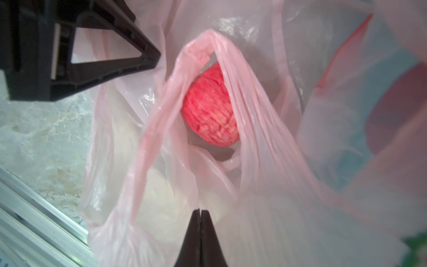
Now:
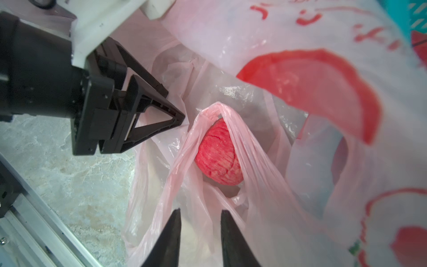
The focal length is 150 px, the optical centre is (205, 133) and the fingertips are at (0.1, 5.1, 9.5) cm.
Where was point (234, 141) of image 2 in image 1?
[230, 87]
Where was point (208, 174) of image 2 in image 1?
[195, 129]
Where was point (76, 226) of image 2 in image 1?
[48, 191]
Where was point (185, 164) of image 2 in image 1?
[164, 121]
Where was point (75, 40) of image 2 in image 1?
out of view
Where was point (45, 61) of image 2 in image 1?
out of view
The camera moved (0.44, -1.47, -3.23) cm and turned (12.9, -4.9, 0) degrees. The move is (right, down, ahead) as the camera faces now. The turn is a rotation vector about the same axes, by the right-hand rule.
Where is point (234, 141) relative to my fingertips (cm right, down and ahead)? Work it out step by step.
In image 1: (230, 87)
Lens distortion: small, but non-square pixels can throw off triangulation
Depth by eye: about 13.7 cm
Right of the camera = (x - centre x) * depth / focal length = (234 - 205) * 13.7 / 150 = 2.6 cm
Down from the camera = (y - centre y) * depth / focal length = (141 - 133) * 13.7 / 150 = 0.7 cm
From the fingertips = (right, down, depth) - fingertips = (2.6, 0.7, 13.7) - (0.1, 5.1, 9.5) = (2.5, -4.4, 4.2) cm
If I closed now, would that point be between the fingertips? no
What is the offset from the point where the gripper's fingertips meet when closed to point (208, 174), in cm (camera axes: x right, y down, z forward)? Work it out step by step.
In image 1: (195, 129)
Lens distortion: small, but non-square pixels can throw off triangulation
Depth by eye: about 15.4 cm
Right of the camera: about 0.3 cm
Down from the camera: about 3.9 cm
From the fingertips = (right, down, depth) - fingertips = (0.3, 3.9, 15.4) - (0.1, 5.1, 9.5) = (0.2, -1.2, 5.9) cm
If I closed now, would that point be between the fingertips? no
